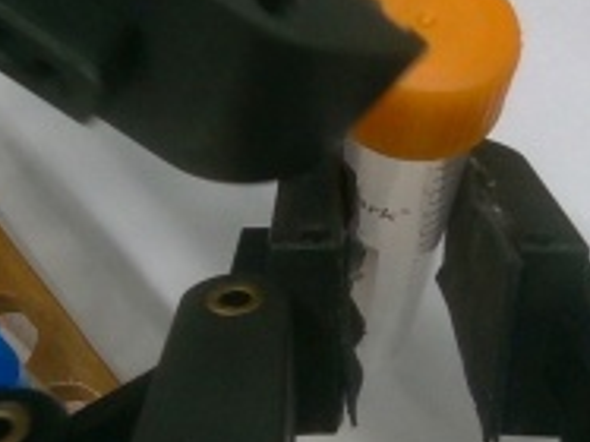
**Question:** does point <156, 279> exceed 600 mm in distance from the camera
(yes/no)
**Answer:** no

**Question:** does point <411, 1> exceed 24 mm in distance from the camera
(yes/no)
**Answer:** yes

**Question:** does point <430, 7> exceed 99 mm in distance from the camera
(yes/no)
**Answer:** no

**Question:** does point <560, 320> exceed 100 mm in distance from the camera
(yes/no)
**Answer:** no

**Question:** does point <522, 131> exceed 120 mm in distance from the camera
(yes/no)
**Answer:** yes

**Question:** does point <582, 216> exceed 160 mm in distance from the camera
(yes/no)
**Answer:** yes

